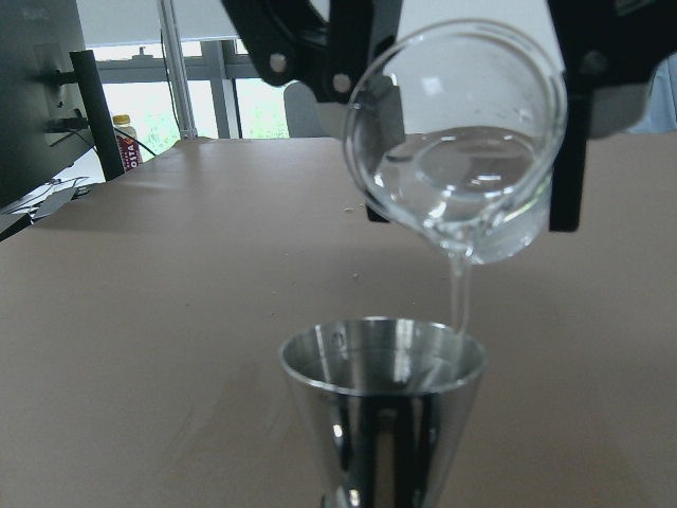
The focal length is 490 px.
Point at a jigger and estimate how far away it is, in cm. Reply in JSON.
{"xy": [403, 362], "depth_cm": 13.5}
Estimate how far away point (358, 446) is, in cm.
10.9
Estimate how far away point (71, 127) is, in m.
0.960
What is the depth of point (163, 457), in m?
0.334
